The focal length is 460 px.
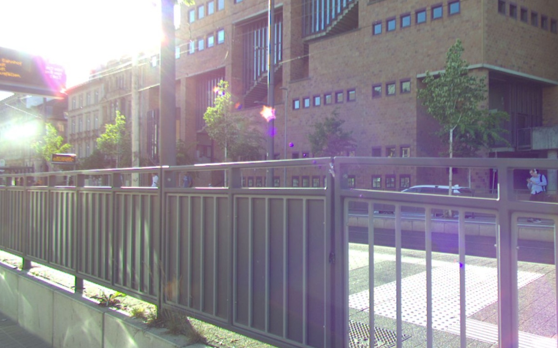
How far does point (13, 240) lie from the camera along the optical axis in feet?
17.6

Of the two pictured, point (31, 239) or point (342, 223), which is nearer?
point (31, 239)

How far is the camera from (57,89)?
9827 mm

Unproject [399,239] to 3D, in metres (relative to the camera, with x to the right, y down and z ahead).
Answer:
(3.02, 1.59, 11.06)

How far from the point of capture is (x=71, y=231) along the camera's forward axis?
13.4 ft

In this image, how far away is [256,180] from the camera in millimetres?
2236

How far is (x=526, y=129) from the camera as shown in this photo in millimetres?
30174

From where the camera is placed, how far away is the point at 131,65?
5990 mm

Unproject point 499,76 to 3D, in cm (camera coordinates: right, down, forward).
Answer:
(1429, -617, 2814)

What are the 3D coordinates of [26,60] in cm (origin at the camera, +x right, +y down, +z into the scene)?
(-477, -210, 940)

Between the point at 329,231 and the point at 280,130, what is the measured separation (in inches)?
1068

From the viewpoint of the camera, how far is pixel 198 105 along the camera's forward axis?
52.4m

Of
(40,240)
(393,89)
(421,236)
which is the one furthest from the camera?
(393,89)

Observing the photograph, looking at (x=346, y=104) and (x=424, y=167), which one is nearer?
(x=424, y=167)

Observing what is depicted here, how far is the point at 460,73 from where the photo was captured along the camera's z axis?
13766 mm

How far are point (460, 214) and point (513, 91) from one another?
1936 cm

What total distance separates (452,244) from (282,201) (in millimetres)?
11565

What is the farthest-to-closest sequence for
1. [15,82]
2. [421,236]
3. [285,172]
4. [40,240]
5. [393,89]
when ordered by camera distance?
[285,172]
[393,89]
[421,236]
[15,82]
[40,240]

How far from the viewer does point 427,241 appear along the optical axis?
1051cm

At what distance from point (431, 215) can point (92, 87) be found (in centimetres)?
6409

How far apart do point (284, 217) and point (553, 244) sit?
9.18 m

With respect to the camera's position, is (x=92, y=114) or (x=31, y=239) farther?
(x=92, y=114)

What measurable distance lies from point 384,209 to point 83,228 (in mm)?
14063
